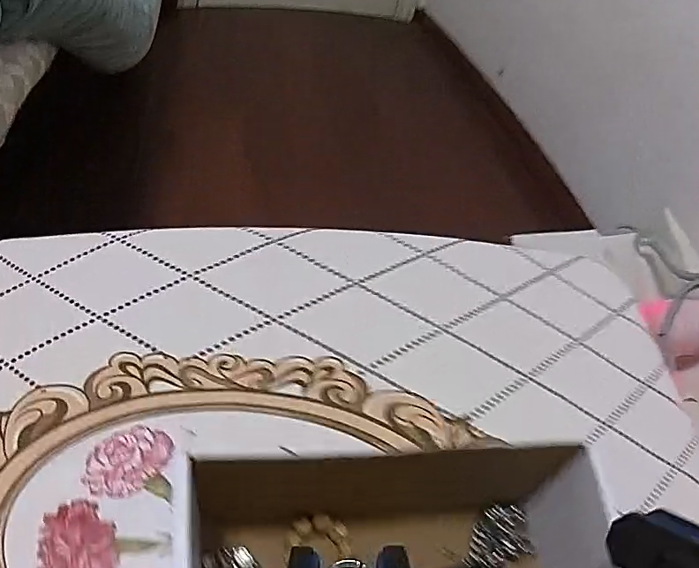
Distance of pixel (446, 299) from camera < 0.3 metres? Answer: no
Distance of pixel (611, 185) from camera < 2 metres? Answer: yes
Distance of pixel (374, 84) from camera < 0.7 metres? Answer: no
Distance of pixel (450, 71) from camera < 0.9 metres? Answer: no
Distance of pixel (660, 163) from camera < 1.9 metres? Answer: yes
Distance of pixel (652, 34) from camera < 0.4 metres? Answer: no
